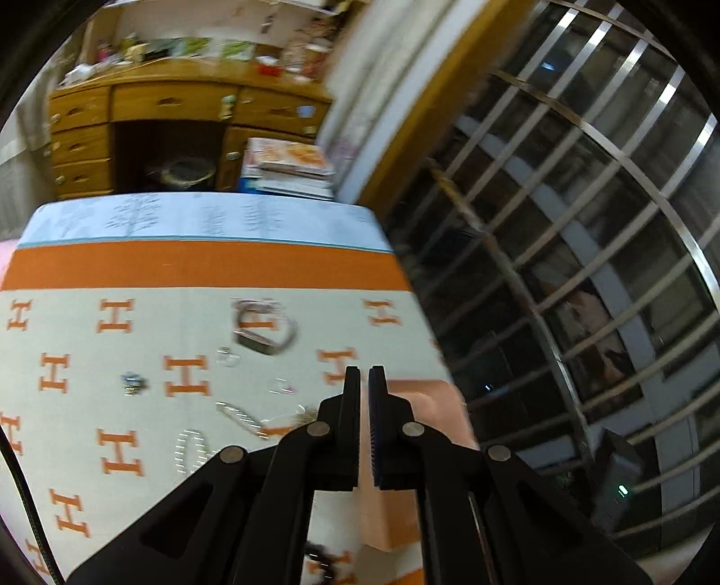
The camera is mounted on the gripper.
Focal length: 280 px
camera range to the spot at (231,256): 0.336m
measured distance the spot at (231,256) to the spot at (578,409): 0.676m
measured depth of the spot at (393,143): 0.784m
the spot at (578,409) distance from viewpoint: 0.401m
the spot at (213,265) to the spot at (393,143) straight line: 0.729m
